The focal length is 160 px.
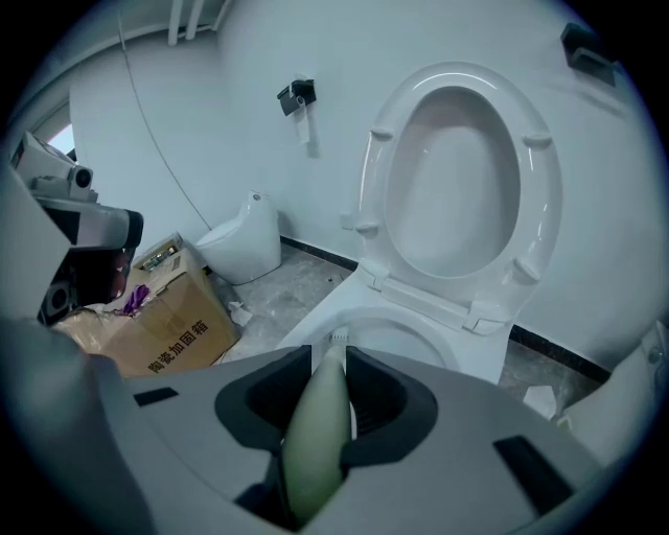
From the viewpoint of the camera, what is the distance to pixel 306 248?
53.83 inches

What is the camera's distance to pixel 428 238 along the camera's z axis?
28.6 cm

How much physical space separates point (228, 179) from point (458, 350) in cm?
195.3

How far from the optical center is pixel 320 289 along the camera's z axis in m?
1.00

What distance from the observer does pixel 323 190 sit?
0.87m

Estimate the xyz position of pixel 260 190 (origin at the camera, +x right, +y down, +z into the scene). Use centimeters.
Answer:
(-69.5, -79.5, 140.8)

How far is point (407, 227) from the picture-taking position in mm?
300

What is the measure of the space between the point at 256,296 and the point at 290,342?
0.88 m

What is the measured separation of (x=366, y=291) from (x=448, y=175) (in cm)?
29.5

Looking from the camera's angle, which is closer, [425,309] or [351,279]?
[425,309]

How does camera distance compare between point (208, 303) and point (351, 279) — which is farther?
point (208, 303)

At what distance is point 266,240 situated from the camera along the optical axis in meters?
1.09

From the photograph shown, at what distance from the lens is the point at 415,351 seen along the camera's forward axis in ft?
1.11

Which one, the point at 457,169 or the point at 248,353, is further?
the point at 248,353

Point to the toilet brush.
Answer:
(317, 440)

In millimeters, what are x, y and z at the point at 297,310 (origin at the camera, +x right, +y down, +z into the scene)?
(-192, 237, 890)

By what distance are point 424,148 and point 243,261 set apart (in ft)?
3.90

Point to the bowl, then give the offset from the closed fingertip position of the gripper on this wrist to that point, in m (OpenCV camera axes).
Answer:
(418, 341), offset (0.218, 0.117, 0.223)

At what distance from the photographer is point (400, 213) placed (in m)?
0.29
